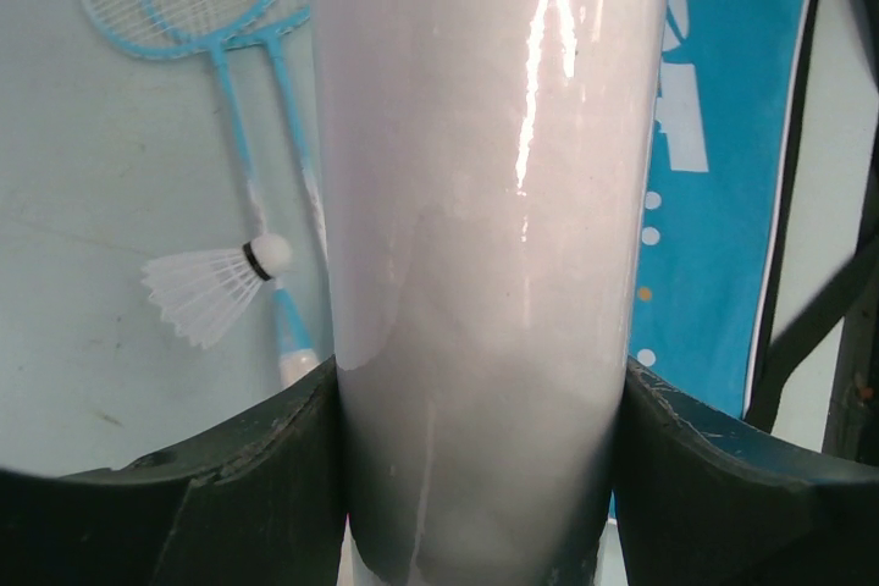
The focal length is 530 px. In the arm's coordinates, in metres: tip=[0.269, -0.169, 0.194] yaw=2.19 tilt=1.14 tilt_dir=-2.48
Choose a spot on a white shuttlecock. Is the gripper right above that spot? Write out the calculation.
White shuttlecock: at (203, 283)
Spot straight below the gripper: (483, 357)
Error right in the picture ≈ -0.181 m
Error up in the picture ≈ 0.065 m
Picture right, in the arm's axes = (cos(yaw), sin(yaw)) = (cos(2.19), sin(2.19)) = (-0.580, 0.814)
Picture up, in the arm's axes = (-sin(yaw), cos(yaw)) = (-0.814, -0.580)
Move = error right × picture right + error up × picture up = -0.181 × (-0.580, 0.814) + 0.065 × (-0.814, -0.580) = (0.052, -0.185) m
Goal = tip + move = (0.269, -0.169) + (0.052, -0.185) = (0.321, -0.354) m
Distance to move = √(0.052² + (-0.185)²) = 0.192 m
Lined up (within 0.02 m)? 0.192 ≥ 0.02, so no
